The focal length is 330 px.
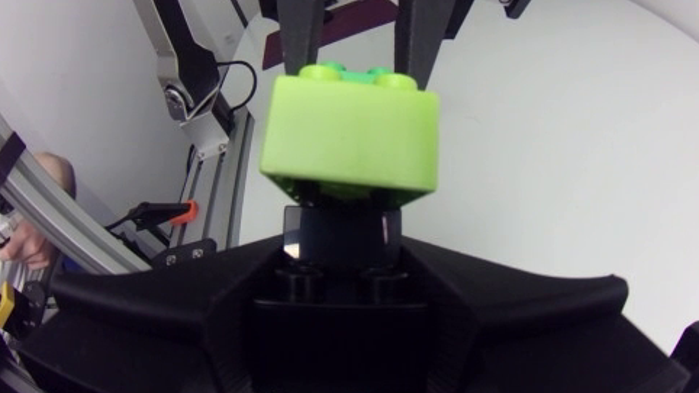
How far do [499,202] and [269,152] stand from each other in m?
0.291

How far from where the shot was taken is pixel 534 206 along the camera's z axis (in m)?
0.284

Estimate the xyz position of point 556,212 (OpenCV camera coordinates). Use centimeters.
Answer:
(19.5, 2.1, 27.0)

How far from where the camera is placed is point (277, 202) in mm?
401

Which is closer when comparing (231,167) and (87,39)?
(231,167)

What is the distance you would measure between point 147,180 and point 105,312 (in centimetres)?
177.0

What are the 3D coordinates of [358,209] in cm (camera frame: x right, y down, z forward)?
(0.3, 0.4, 9.1)

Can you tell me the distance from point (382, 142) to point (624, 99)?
0.450 meters

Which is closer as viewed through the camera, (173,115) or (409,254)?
(409,254)

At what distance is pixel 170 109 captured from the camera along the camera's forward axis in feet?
1.323

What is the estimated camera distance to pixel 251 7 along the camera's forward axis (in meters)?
2.518

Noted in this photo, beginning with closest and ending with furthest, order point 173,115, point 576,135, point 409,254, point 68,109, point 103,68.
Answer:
point 409,254, point 576,135, point 173,115, point 68,109, point 103,68

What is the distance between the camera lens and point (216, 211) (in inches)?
14.47

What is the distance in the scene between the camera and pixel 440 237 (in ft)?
0.992

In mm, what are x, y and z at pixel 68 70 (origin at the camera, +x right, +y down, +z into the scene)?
(-1245, -503, 981)

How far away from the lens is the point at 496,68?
431mm

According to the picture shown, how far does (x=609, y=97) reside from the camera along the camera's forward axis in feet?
1.056

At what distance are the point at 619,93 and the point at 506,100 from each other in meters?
0.173

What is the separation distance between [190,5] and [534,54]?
2.720 m

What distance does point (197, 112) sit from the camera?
423mm

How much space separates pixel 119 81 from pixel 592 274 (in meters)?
1.907

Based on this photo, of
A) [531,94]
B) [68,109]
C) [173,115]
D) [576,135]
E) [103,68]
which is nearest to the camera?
[576,135]
